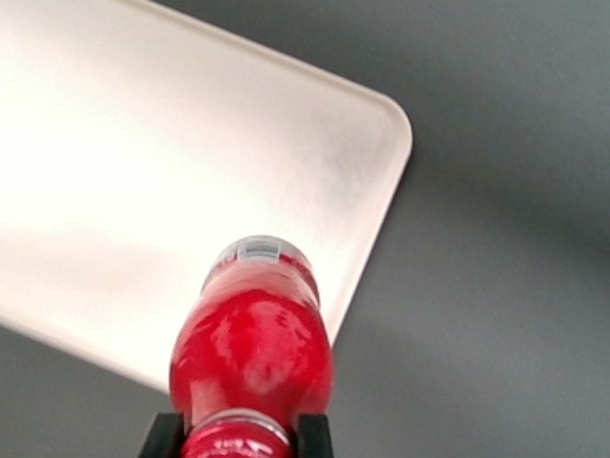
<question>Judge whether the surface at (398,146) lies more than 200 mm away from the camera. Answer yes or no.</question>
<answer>yes</answer>
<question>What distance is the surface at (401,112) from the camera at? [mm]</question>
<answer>489 mm</answer>
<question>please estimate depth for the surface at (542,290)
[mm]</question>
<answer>498 mm</answer>
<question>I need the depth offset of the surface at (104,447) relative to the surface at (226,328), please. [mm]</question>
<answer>317 mm</answer>
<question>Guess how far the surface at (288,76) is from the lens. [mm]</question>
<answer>485 mm</answer>
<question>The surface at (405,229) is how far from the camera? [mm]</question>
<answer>492 mm</answer>
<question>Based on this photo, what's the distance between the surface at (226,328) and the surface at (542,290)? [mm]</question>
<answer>393 mm</answer>
